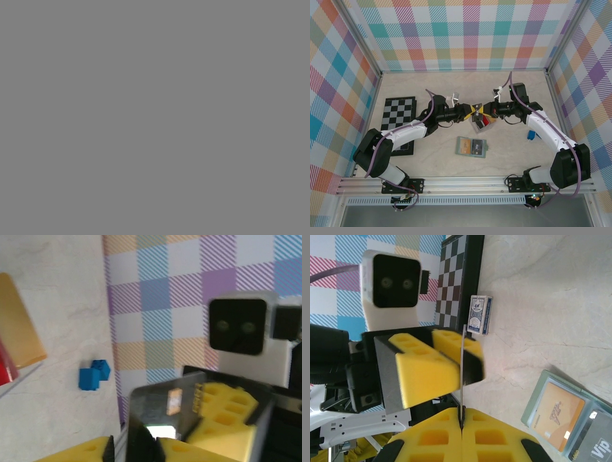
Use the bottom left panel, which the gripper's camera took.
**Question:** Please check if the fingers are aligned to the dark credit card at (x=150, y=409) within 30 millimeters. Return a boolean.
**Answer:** true

